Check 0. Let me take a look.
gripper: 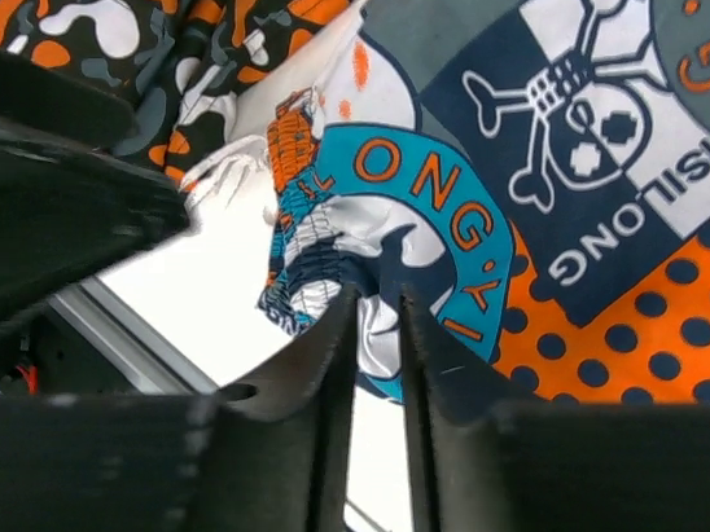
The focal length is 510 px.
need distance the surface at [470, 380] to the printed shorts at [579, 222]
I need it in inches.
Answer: 6.4 inches or so.
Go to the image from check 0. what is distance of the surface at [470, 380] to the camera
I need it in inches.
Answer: About 3.2 inches.
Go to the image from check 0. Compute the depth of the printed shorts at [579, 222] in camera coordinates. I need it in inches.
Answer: 8.6 inches from the camera.
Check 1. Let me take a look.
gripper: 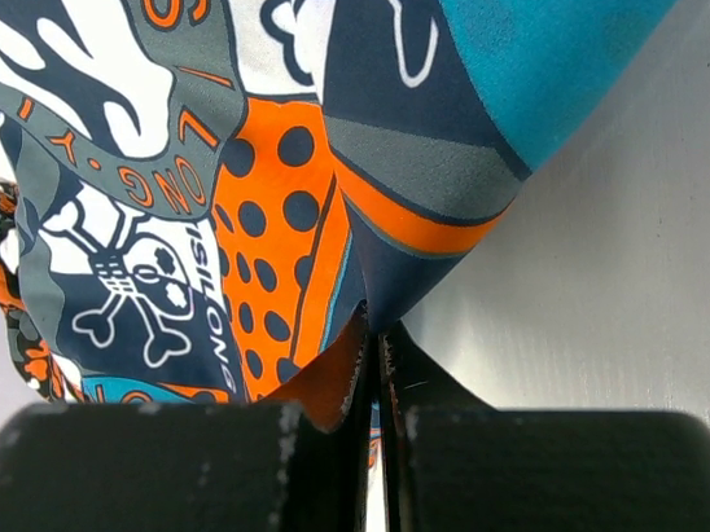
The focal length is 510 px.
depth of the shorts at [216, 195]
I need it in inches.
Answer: 7.4 inches.
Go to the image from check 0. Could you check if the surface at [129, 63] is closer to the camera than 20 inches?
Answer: Yes.
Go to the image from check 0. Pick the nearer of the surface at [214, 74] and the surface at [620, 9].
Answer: The surface at [620, 9] is in front.
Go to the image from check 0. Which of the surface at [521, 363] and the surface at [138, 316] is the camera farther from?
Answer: The surface at [138, 316] is deeper.
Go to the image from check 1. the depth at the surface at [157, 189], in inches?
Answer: About 8.6 inches from the camera.
